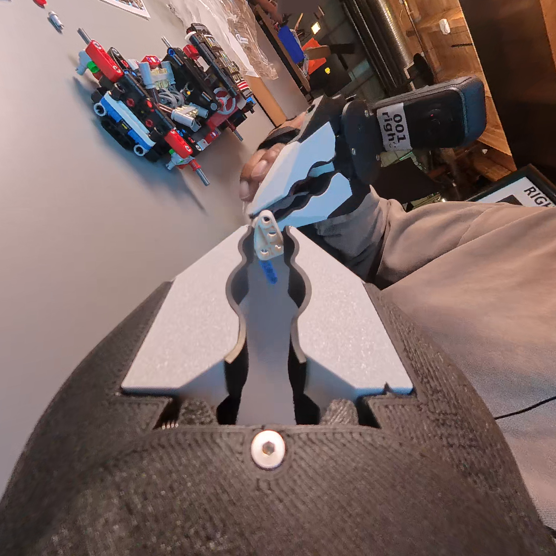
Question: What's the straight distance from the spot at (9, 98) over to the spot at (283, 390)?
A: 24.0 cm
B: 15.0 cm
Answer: A

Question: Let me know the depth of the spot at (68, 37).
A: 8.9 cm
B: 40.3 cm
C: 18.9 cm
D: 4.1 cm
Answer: C

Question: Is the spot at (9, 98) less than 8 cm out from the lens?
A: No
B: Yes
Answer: A

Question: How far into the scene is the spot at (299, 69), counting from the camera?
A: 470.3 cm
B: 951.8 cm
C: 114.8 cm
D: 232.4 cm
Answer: D

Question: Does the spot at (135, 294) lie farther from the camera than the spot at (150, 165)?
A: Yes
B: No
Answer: B

